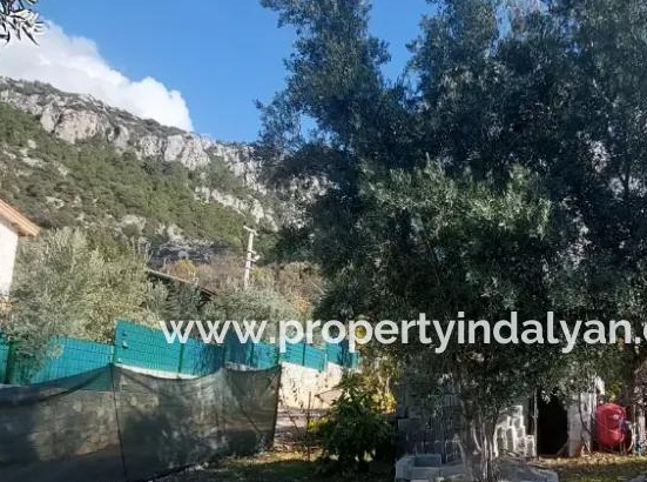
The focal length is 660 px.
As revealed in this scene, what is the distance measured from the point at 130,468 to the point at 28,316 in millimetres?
8164

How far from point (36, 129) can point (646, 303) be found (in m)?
64.4

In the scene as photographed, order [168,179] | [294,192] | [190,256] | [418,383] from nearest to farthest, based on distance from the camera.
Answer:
[418,383] < [294,192] < [190,256] < [168,179]

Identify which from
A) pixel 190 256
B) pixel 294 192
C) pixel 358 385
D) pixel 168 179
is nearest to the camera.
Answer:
pixel 294 192

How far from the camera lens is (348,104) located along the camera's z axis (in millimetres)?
7795

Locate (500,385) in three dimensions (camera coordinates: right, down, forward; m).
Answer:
(2.06, 1.66, 7.22)

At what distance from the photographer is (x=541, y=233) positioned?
6146 mm

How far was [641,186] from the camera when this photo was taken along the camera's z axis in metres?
7.19

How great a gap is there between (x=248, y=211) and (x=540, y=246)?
184ft

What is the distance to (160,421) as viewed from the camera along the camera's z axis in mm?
10201

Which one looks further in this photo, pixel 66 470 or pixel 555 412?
pixel 555 412

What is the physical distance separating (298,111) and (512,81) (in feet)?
8.64

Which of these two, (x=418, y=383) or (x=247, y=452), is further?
(x=247, y=452)

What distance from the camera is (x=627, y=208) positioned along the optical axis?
23.6 feet

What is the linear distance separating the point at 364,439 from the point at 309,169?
4.47 m

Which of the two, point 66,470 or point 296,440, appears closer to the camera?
point 66,470

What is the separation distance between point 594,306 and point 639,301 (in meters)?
0.90

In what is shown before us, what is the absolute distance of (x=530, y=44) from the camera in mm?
7463

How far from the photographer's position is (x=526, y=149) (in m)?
7.30

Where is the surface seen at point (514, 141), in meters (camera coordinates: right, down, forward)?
(2.19, -1.12, 7.34)

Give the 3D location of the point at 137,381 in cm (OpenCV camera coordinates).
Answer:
(-254, 204, 980)

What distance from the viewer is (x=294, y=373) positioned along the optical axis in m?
23.0

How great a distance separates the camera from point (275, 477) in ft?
33.6
